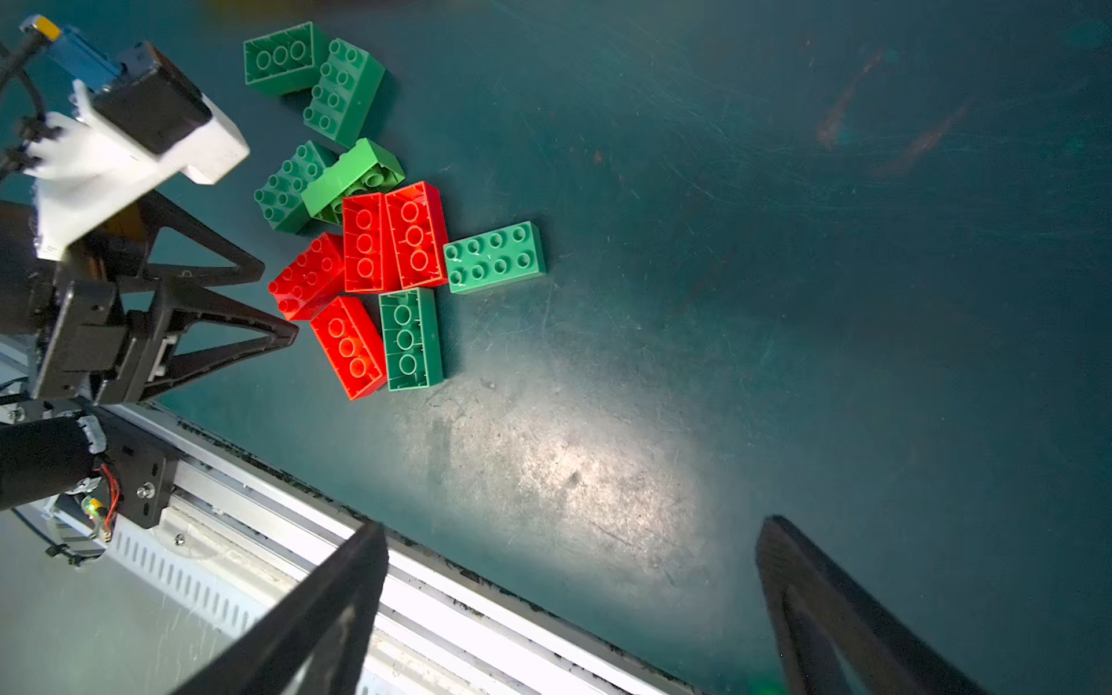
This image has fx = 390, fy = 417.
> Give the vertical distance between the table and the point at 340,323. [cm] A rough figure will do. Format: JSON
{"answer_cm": 2}
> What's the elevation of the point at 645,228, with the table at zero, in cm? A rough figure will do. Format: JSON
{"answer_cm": 0}
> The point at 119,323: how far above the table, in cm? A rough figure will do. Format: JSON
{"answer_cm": 12}
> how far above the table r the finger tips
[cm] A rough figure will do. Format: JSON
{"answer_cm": 16}
